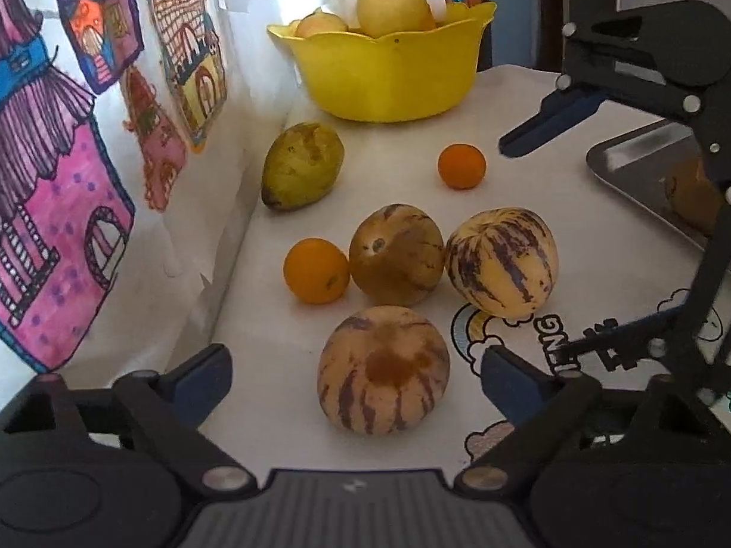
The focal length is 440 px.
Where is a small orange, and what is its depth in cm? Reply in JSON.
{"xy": [316, 272], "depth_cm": 21.5}
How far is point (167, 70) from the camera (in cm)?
18.0
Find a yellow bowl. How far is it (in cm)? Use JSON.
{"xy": [409, 76], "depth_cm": 34.4}
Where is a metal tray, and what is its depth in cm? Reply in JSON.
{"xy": [634, 161], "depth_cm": 30.3}
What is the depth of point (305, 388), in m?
0.186
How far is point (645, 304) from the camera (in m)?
0.196
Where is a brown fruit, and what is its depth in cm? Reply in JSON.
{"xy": [386, 361], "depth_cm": 14.6}
